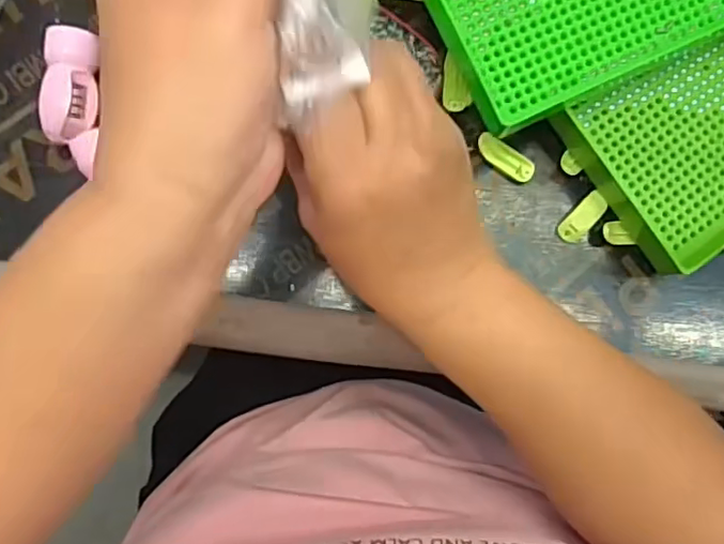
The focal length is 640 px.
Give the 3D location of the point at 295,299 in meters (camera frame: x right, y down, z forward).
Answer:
(-0.040, 0.017, 0.411)

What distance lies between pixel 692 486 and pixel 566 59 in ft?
0.82

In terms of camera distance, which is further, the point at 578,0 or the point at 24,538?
the point at 578,0

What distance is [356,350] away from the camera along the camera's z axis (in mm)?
410

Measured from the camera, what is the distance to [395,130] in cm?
25.4

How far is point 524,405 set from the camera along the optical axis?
0.30 m

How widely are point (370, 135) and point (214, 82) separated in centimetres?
6.7

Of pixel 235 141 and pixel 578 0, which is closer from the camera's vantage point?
pixel 235 141

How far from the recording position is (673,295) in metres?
0.40

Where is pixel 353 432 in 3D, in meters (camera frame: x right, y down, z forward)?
(-0.004, 0.103, 0.416)

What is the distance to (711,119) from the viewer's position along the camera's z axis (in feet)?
1.32

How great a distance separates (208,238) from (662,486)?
0.772ft

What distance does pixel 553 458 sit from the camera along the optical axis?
0.31 metres

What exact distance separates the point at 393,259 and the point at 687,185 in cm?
24.2

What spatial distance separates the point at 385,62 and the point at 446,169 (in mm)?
51

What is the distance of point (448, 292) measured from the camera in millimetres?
293

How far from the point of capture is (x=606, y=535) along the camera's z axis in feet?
1.02

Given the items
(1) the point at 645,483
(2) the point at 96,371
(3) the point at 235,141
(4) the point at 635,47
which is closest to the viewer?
(3) the point at 235,141

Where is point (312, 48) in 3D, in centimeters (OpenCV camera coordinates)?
(-1.7, -8.0, 23.0)

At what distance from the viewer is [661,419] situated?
0.30 metres

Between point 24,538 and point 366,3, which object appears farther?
point 24,538

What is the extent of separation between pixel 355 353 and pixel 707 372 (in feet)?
0.76

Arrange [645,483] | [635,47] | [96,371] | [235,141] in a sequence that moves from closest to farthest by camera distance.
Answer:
1. [235,141]
2. [96,371]
3. [645,483]
4. [635,47]
